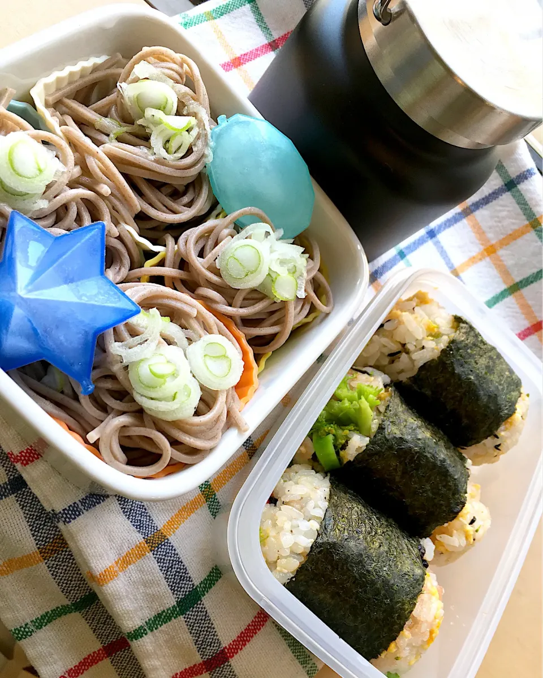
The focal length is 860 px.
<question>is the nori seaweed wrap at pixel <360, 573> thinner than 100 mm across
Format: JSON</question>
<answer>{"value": true}</answer>
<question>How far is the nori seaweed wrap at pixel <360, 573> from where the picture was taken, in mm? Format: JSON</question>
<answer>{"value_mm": 319}</answer>
